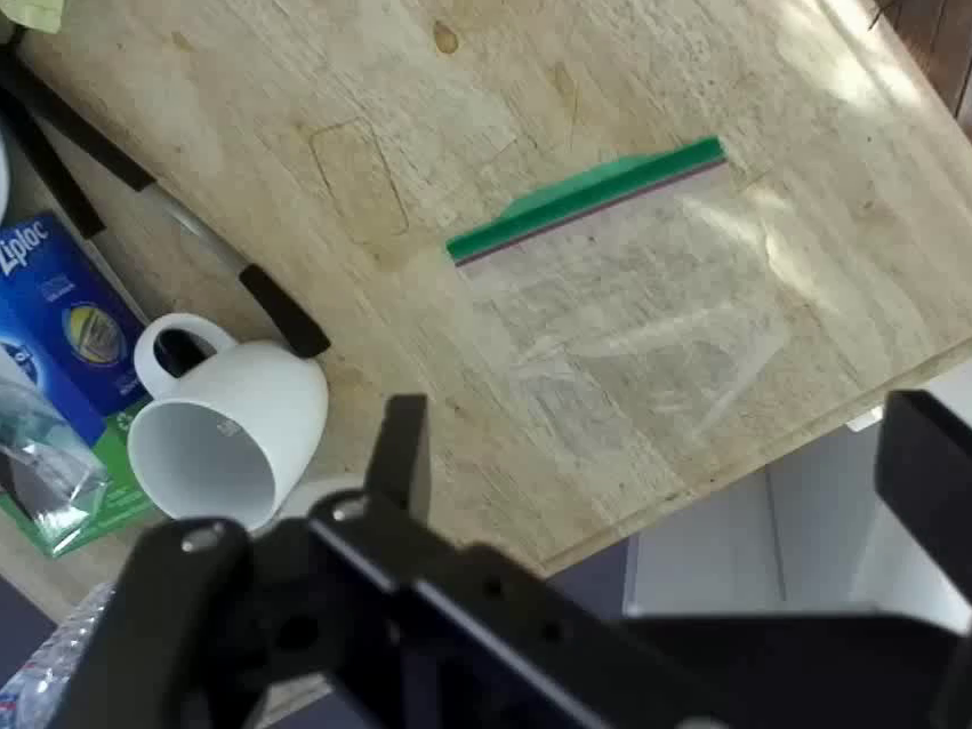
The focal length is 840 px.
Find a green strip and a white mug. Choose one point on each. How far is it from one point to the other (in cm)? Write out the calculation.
Green strip: at (610, 182), depth ≈ 46.8 cm
White mug: at (194, 467), depth ≈ 51.6 cm
Difference in the image plane ≈ 30.0 cm
Depth difference = 51.6 - 46.8 = 4.8 cm
Distance = sqrt(difference in the image plane^2 + depth difference^2) = sqrt(30.0^2 + 4.8^2) = 30.4 cm
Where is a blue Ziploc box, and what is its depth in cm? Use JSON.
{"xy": [1, 342], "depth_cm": 50.3}
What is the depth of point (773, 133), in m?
0.438
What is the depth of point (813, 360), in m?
0.487
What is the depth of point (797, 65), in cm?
42.2
